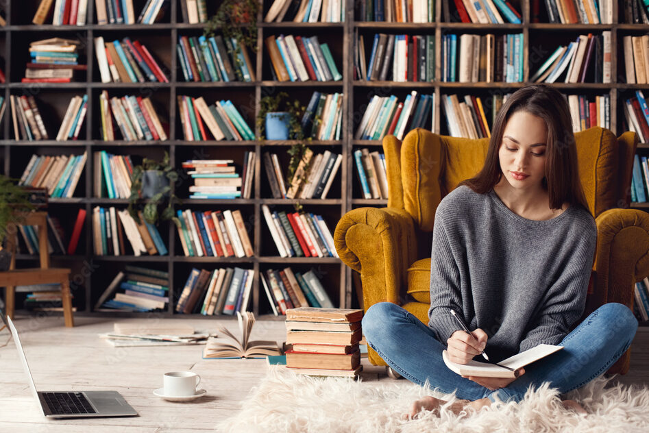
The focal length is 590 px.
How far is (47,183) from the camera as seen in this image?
3.39m

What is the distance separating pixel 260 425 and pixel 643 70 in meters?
2.94

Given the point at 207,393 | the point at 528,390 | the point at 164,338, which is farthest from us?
the point at 164,338

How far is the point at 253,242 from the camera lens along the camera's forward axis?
352 cm

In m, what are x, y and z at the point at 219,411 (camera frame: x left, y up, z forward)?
(0.29, -0.53, 1.61)

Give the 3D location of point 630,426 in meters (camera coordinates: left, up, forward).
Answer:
(-0.68, -0.47, 1.31)

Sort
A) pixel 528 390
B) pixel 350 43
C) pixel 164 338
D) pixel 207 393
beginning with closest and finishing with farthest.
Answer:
pixel 528 390, pixel 207 393, pixel 164 338, pixel 350 43

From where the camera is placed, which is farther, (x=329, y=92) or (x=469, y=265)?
(x=329, y=92)

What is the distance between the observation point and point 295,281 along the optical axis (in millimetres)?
3291

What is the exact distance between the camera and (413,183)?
240cm

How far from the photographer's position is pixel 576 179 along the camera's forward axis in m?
1.62

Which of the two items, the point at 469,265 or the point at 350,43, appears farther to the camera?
the point at 350,43

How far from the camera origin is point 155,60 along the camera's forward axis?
11.1 ft

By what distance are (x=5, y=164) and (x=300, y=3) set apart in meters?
1.95

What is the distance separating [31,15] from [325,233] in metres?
2.25

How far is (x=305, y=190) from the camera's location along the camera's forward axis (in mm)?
3277

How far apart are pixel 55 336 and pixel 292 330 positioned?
53.9 inches

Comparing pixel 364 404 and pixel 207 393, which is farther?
pixel 207 393

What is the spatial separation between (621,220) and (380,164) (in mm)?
1537

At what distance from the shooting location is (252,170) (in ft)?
10.9

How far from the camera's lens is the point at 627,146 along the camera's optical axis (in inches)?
90.8

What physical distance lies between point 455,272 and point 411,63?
1.89m

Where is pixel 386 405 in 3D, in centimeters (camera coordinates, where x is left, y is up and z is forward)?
(-15, -46, 144)
